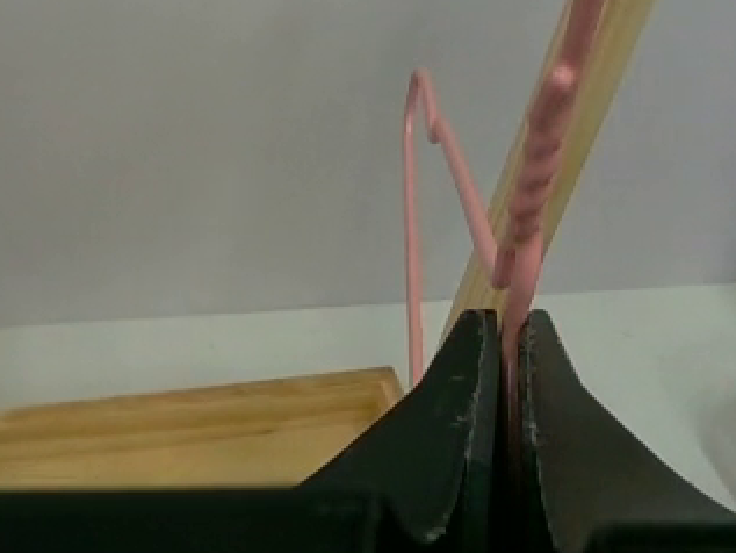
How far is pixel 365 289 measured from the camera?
34.27 inches

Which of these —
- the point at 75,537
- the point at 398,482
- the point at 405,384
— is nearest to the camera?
the point at 75,537

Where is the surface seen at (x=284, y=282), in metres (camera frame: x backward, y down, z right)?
(-0.835, 0.004, -0.073)

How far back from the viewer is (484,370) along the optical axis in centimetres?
11.3

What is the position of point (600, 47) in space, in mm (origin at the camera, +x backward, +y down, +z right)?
(-419, -110, 111)

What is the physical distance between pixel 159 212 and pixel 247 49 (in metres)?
0.157

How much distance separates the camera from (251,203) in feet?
2.510

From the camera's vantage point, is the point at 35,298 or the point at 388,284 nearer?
the point at 35,298

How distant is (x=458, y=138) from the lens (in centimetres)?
77.8

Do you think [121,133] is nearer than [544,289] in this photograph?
Yes

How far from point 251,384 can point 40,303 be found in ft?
0.612

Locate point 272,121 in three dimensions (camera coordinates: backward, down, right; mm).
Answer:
(-717, -121, -73)

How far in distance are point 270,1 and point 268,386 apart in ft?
0.964

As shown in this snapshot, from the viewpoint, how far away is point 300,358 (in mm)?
817

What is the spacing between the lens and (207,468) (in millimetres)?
703

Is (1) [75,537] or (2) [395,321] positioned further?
(2) [395,321]

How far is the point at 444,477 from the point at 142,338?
0.744 meters

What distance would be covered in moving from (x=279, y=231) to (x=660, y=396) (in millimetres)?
402

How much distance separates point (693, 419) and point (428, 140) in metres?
0.377

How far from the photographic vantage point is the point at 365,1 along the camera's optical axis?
0.667 meters

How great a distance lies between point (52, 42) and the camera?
0.628 meters

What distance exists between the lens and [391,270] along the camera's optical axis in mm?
864

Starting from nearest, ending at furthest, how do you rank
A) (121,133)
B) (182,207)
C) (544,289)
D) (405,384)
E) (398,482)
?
(398,482) < (121,133) < (182,207) < (405,384) < (544,289)
